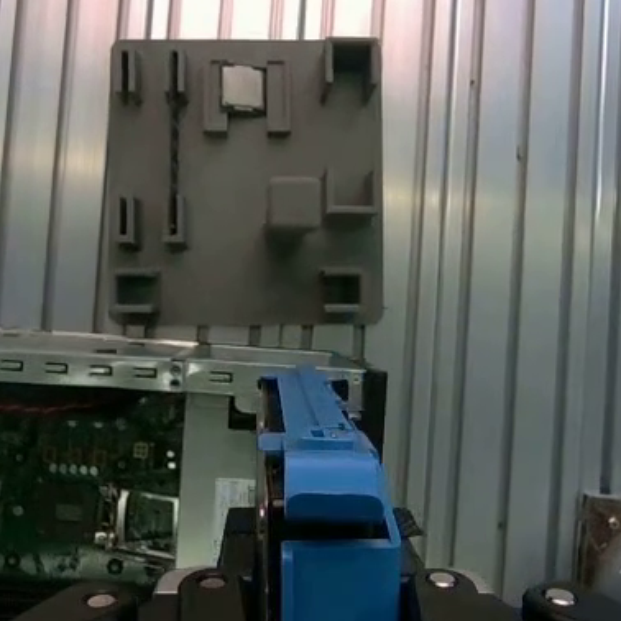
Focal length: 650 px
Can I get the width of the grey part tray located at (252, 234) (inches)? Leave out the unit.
8.0
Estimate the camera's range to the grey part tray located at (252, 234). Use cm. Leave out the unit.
49.2
